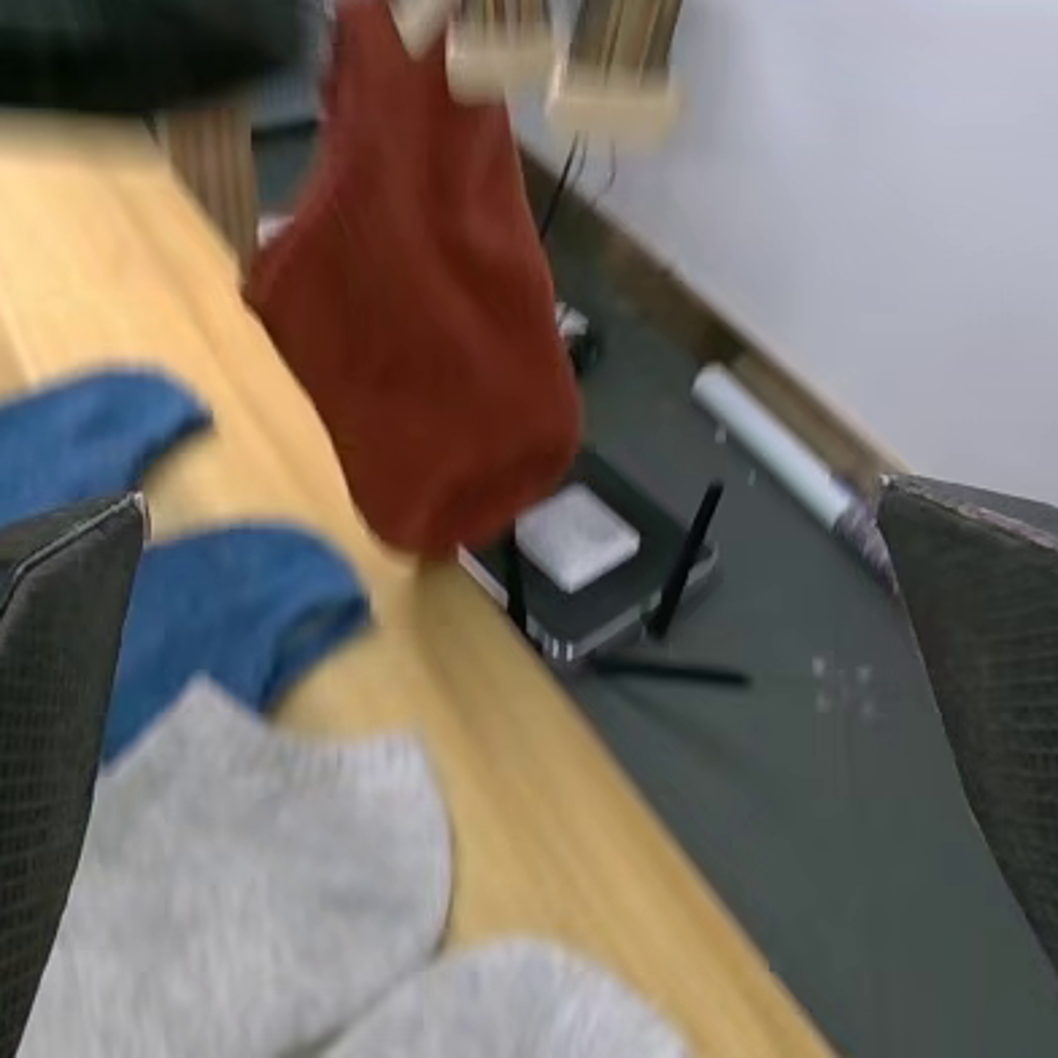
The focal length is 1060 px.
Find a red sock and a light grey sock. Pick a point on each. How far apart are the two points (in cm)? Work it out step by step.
Red sock: at (403, 295), depth ≈ 26.7 cm
Light grey sock: at (265, 881), depth ≈ 27.1 cm
Difference across the image ≈ 15.4 cm
Depth difference = 27.1 − 26.7 = 0.4 cm
Total distance = √(difference across the image² + depth difference²) = √(15.4² + 0.4²) = 15.4 cm
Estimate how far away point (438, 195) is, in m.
0.252
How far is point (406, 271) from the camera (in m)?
0.261
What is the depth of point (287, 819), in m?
0.283
